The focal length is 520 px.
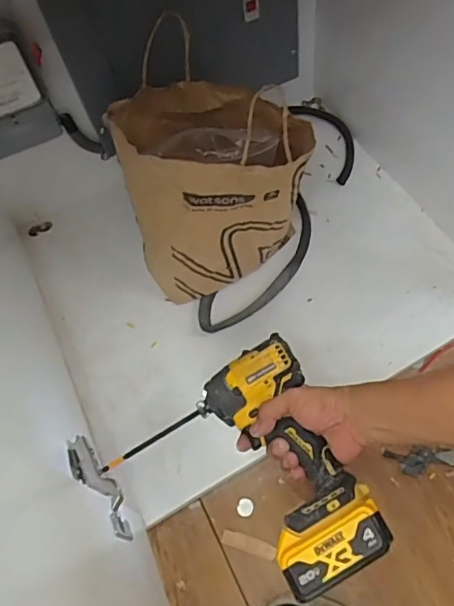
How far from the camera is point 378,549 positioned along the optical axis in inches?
20.44

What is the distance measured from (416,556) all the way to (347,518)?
0.224 meters

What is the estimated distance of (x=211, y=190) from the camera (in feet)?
2.128

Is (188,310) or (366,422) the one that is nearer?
(366,422)

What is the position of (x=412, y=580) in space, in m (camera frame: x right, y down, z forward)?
(0.232, 0.341, 0.676)

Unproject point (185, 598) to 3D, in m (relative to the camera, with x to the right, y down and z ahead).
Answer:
(-0.048, 0.362, 0.700)

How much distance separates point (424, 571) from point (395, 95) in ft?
2.305

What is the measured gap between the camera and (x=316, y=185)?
950 mm

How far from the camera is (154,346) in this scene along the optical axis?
2.764 ft

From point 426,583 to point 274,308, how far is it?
16.06 inches

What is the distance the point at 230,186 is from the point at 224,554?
47.4 cm

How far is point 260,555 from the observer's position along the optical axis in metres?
0.712

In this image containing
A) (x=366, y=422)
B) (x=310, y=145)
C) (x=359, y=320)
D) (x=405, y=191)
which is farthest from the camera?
(x=405, y=191)

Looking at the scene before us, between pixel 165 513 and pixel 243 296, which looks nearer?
pixel 165 513

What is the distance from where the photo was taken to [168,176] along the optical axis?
650 millimetres

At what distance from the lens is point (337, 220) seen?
0.918 m

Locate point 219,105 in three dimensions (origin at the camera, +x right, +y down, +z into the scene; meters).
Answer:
(-0.011, -0.284, 0.717)

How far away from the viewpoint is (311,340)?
80.1 centimetres

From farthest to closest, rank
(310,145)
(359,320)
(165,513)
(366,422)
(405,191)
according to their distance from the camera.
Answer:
(405,191) → (359,320) → (165,513) → (310,145) → (366,422)

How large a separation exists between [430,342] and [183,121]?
19.84 inches

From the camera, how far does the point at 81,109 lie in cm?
79.6
